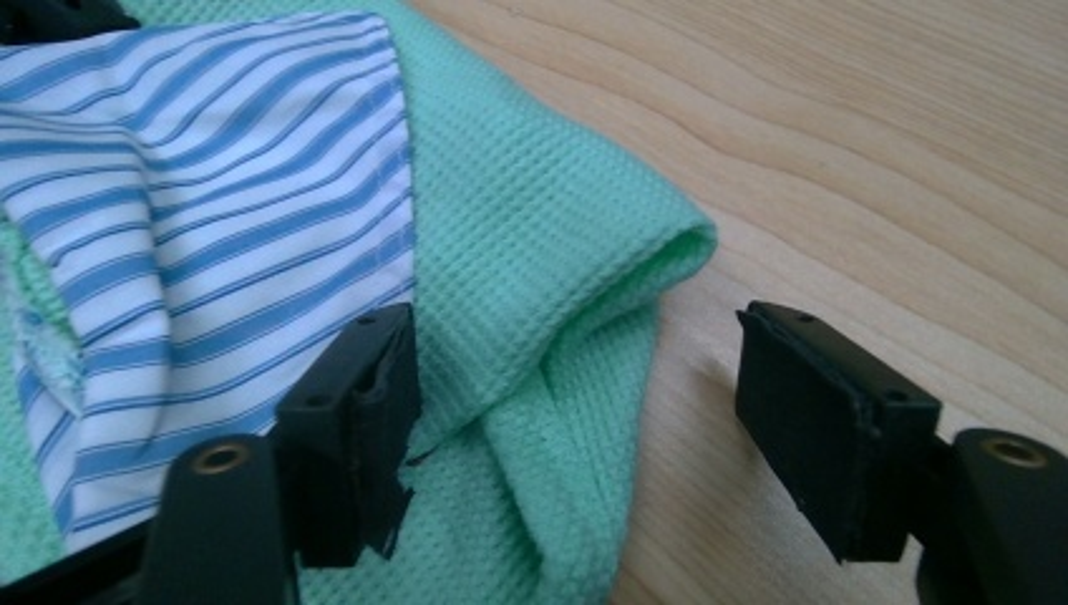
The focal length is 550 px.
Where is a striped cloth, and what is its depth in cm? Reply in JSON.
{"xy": [205, 172], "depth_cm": 11.2}
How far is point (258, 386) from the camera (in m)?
0.092
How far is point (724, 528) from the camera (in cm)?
9.8
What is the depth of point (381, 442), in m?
0.068
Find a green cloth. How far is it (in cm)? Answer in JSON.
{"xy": [562, 233], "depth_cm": 9.1}
